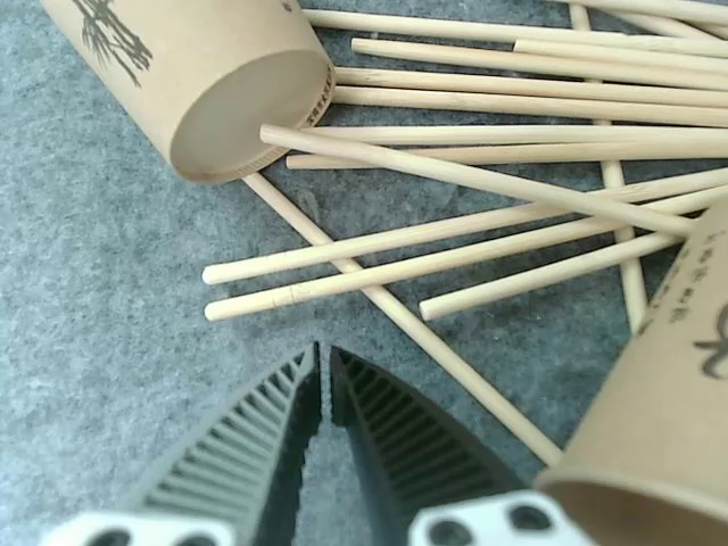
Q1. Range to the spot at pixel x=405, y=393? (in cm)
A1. The depth of the spot at pixel x=405, y=393 is 11.1 centimeters.

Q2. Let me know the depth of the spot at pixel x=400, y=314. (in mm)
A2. From the viewpoint of this photo, the spot at pixel x=400, y=314 is 155 millimeters away.

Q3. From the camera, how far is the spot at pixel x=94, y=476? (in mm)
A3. The z-distance from the camera to the spot at pixel x=94, y=476 is 151 millimeters.

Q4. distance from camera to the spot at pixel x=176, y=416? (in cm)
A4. Measured from the camera, the spot at pixel x=176, y=416 is 15.4 centimeters away.

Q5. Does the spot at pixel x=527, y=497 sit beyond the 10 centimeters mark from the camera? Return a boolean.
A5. False

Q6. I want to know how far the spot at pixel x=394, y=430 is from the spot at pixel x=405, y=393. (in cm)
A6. The vector from the spot at pixel x=394, y=430 to the spot at pixel x=405, y=393 has a length of 1.4 centimeters.

